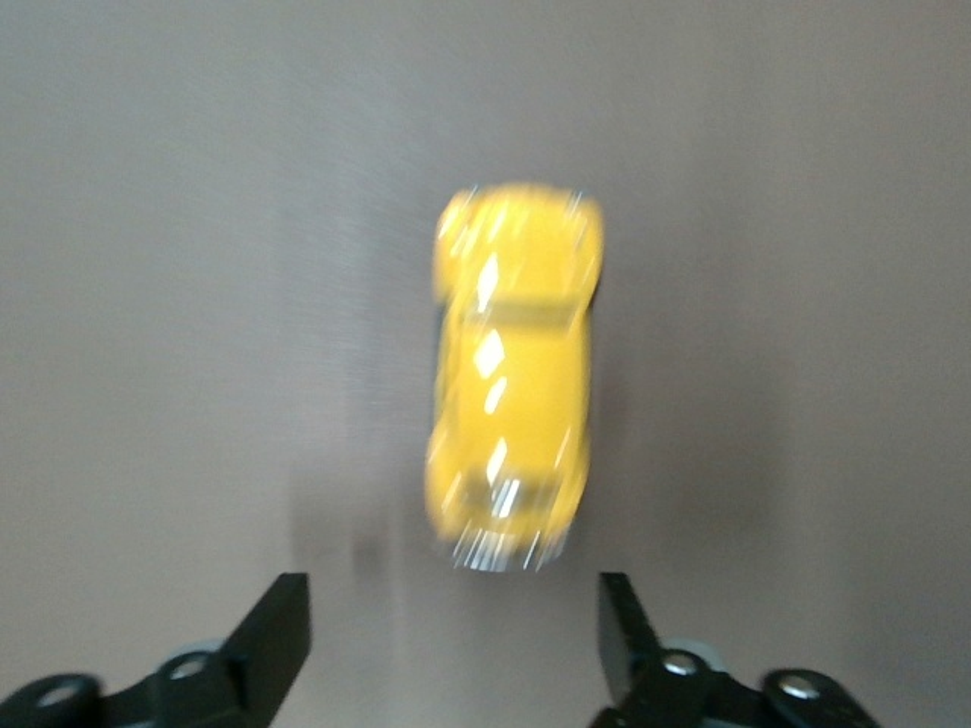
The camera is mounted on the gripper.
Gripper-view vertical move to the yellow beetle car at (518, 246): up
hand lateral shift for the yellow beetle car: 1.6 cm right
